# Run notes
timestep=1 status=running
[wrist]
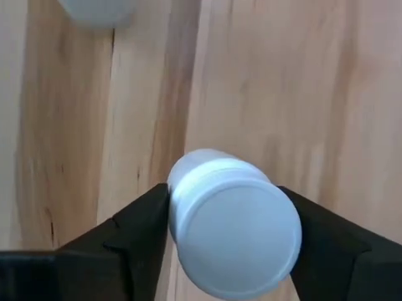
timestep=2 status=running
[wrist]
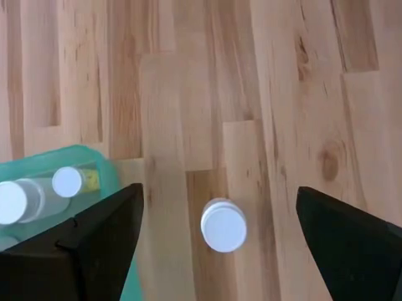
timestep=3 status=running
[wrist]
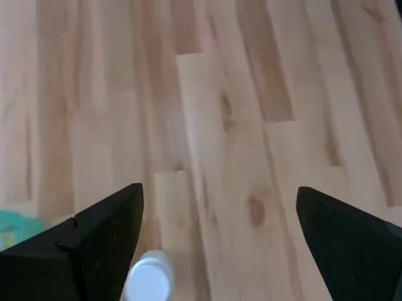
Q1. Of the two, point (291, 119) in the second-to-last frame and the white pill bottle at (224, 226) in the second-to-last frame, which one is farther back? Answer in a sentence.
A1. For point (291, 119) in the second-to-last frame versus the white pill bottle at (224, 226) in the second-to-last frame, the deeper object is point (291, 119) in the second-to-last frame.

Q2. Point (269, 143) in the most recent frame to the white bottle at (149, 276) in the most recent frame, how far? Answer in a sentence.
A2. As the crow flies, point (269, 143) in the most recent frame to the white bottle at (149, 276) in the most recent frame is 0.199m.

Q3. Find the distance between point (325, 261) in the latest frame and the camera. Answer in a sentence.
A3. The distance from the camera to point (325, 261) in the latest frame is 0.088m.

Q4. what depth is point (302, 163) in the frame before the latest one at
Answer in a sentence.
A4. Along the camera's viewing axis, point (302, 163) in the frame before the latest one is 0.294m out.

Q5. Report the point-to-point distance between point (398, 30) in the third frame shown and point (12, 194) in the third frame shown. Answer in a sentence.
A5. Going straight from point (398, 30) in the third frame shown to point (12, 194) in the third frame shown covers 0.534m.

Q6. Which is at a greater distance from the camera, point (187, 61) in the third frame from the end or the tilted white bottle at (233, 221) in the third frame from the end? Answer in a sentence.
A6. Of point (187, 61) in the third frame from the end and the tilted white bottle at (233, 221) in the third frame from the end, the one farther from the camera is point (187, 61) in the third frame from the end.

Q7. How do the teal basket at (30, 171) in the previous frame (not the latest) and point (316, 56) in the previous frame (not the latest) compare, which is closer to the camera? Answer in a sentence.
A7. The nearer to the camera, of the teal basket at (30, 171) in the previous frame (not the latest) and point (316, 56) in the previous frame (not the latest), is the teal basket at (30, 171) in the previous frame (not the latest).

